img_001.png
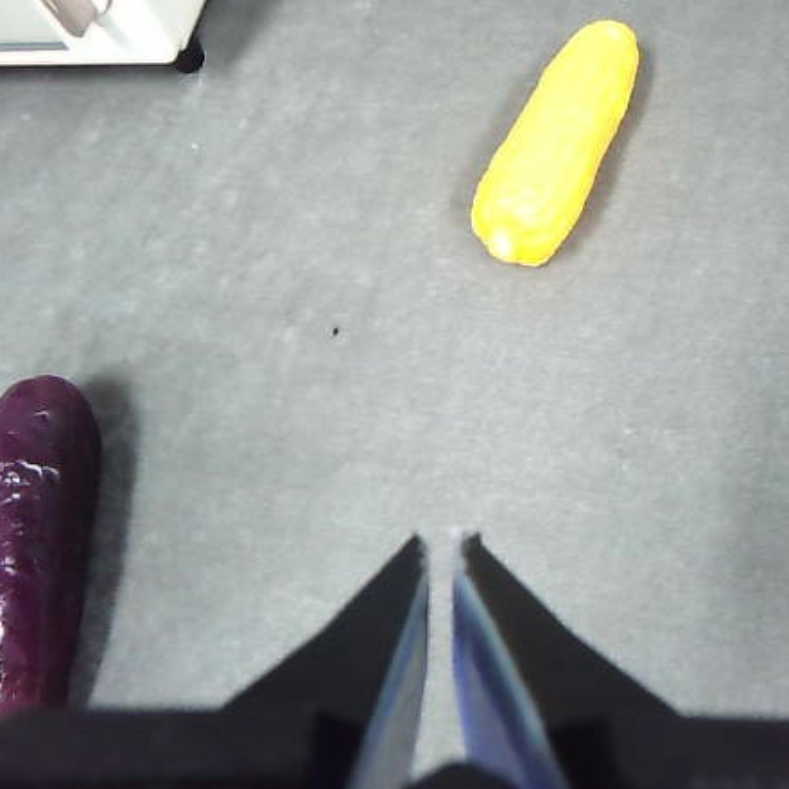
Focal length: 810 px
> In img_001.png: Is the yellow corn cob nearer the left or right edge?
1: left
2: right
2: right
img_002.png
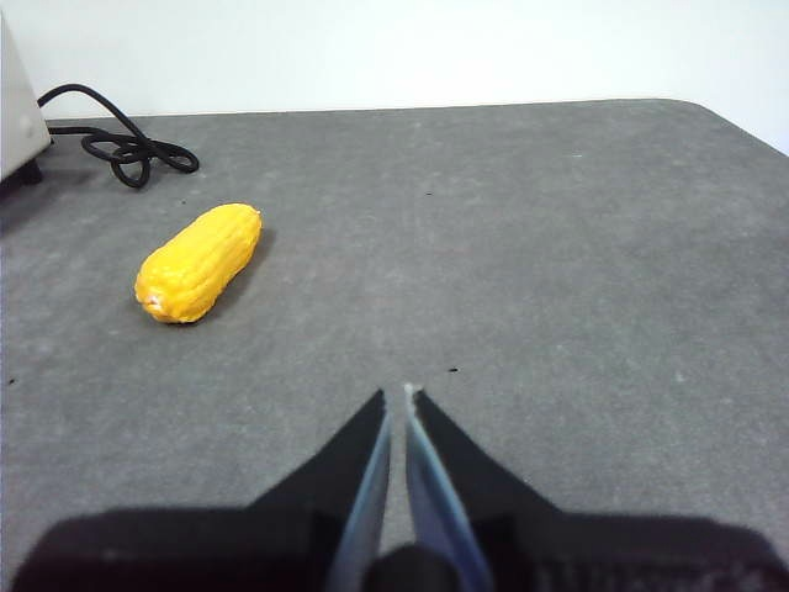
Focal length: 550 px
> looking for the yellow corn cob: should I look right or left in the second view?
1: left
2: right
1: left
